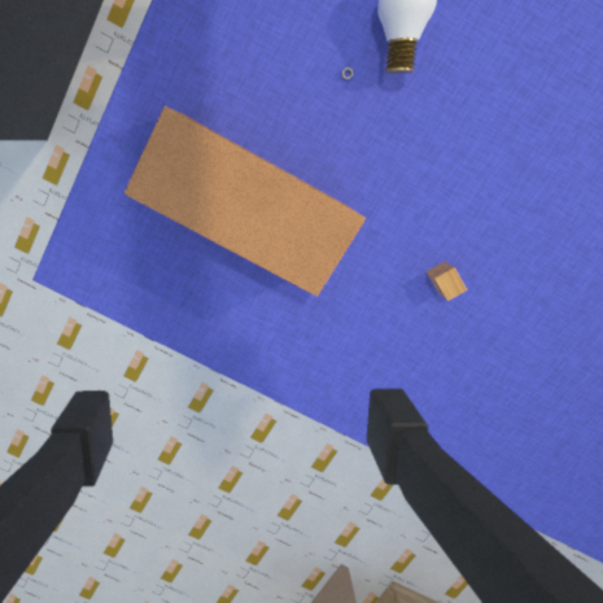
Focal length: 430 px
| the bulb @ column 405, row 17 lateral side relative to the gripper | right |
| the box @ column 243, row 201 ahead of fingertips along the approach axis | 27.0 cm |
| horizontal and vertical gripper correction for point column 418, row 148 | right: 17.9 cm; up: 6.4 cm |
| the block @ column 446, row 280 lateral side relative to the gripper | right |
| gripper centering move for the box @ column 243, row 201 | right: 0.4 cm; up: 2.0 cm |
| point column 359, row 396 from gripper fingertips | 43.3 cm |
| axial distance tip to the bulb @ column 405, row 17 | 30.2 cm |
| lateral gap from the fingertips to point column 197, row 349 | left: 4.7 cm |
